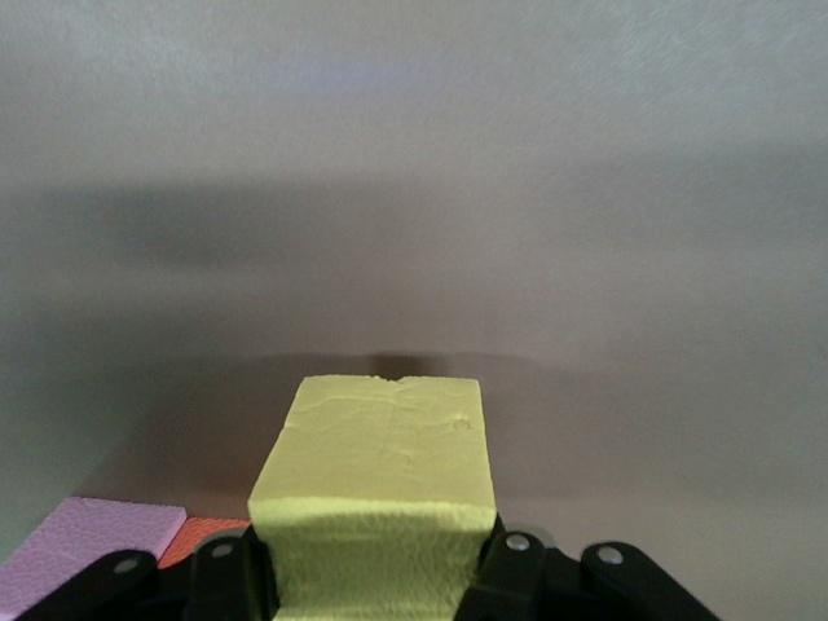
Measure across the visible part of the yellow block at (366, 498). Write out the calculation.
True size ≈ 5.6 cm
Endpoints: (250, 498), (493, 498)
Size in the image = 493 - 250 = 243 px
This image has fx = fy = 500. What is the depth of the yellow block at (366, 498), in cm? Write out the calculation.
Distance = focal length * true size / size in the image = 500 * 5.6 / 243 = 11.5 cm
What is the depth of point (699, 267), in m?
0.182
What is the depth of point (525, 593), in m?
0.091
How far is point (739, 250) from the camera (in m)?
0.179
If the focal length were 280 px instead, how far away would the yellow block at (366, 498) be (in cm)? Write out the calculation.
Distance = focal length * true size / size in the image = 280 * 5.6 / 243 = 6.5 cm
